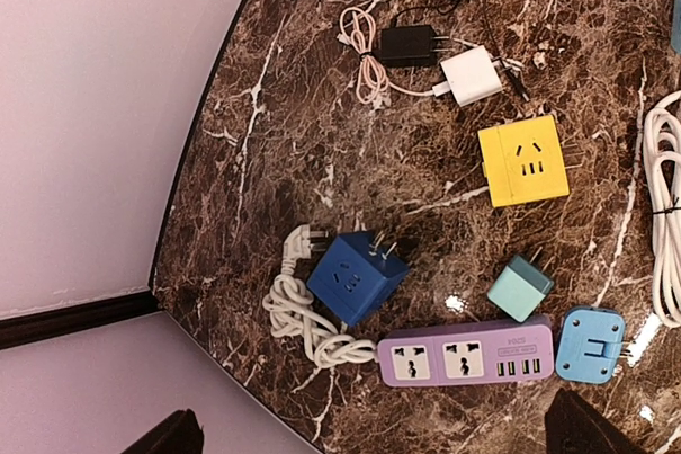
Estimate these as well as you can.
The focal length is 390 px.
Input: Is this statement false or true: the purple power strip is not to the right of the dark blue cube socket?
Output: false
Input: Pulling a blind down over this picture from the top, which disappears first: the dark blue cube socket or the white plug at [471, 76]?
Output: the white plug
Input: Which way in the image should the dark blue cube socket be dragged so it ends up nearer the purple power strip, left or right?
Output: right
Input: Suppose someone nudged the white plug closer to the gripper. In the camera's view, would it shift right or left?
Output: left
